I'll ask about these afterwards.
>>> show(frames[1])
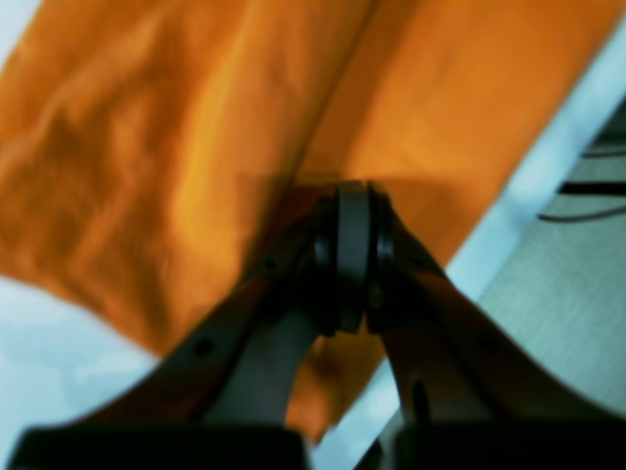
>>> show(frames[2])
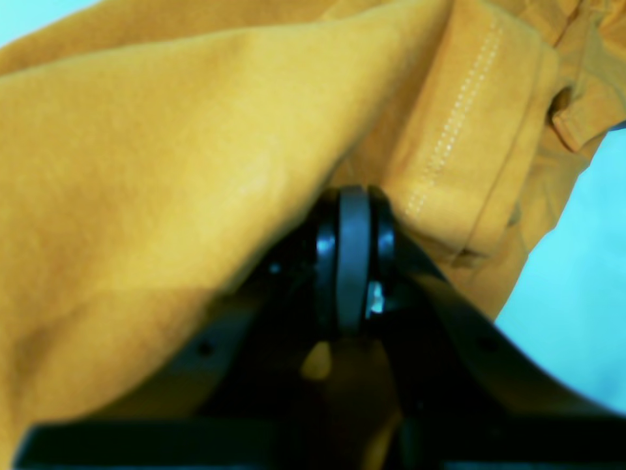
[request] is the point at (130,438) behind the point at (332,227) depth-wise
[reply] No
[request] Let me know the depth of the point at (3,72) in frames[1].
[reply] 122 mm
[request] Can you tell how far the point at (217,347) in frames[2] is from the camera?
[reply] 66 mm
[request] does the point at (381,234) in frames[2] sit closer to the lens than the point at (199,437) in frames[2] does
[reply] No
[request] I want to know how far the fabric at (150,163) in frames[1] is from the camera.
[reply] 130 mm
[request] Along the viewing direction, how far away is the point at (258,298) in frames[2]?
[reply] 81 mm
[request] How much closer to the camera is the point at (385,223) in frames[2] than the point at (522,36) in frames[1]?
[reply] 30 mm
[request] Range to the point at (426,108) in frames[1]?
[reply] 131 mm
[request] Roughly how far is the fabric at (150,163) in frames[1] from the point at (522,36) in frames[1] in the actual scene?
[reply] 144 mm
